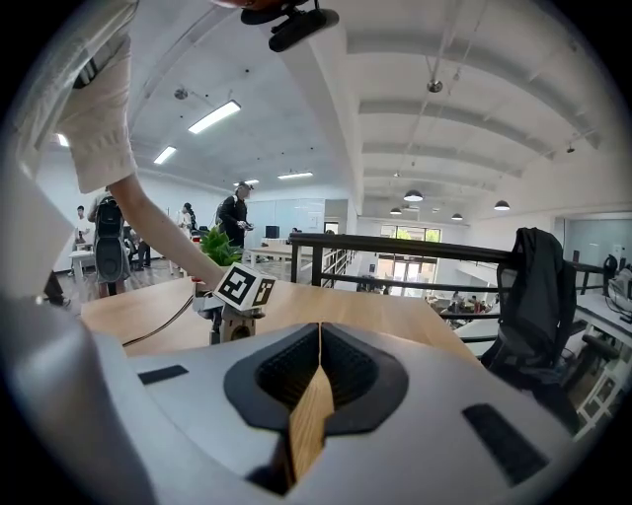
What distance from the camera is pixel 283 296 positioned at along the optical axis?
0.66 meters

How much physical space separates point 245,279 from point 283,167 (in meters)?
6.91

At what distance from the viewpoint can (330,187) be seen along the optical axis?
5.97 meters

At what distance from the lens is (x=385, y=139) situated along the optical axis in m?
3.47

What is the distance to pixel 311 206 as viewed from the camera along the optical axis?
6338 millimetres

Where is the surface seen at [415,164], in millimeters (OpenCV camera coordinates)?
(3418, -3075, 4260)

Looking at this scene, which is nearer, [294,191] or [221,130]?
[221,130]

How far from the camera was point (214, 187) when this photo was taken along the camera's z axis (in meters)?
5.76

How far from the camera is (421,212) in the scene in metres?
6.39

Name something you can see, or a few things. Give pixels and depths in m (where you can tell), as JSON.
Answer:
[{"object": "high white vaulted ceiling", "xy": [474, 80]}, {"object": "dark jacket", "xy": [533, 297]}, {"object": "dark railing", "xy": [415, 248], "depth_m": 0.749}]

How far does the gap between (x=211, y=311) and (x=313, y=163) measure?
21.008ft

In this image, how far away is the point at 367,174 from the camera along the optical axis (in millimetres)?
5498

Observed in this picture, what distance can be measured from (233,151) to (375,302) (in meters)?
6.22

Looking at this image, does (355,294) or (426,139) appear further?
(426,139)

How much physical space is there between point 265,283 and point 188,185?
7391 millimetres

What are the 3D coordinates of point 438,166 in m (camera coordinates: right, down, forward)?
(4.221, -2.985, 3.936)

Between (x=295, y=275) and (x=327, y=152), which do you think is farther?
(x=327, y=152)

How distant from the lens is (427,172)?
460.9 cm
